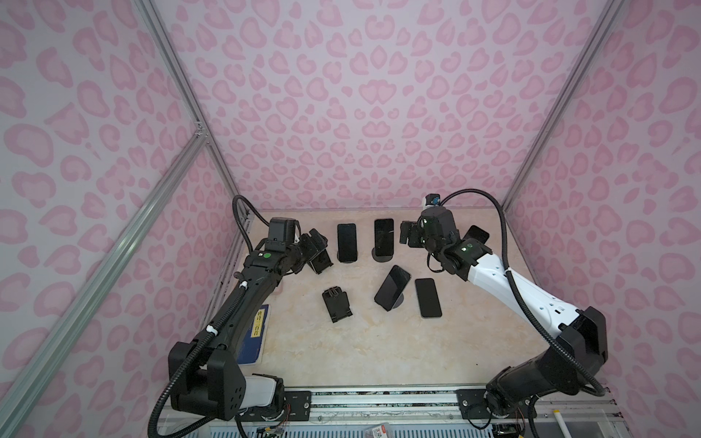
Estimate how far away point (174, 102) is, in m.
0.817
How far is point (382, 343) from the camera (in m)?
0.865
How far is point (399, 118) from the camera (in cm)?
94.9
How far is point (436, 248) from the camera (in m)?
0.628
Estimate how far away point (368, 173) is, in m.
1.123
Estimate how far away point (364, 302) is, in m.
0.943
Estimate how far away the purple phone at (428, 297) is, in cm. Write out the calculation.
Opposite edges: (424, 277), (432, 317)
Real size ≈ 14.3 cm
Size in pixels = sqrt((432 - 424)^2 + (317 - 277)^2) = 41 px
Focal length ≈ 270 px
Distance from the camera = focal length * real size / size in pixels = 270 * 14.3 / 41 = 94.2 cm
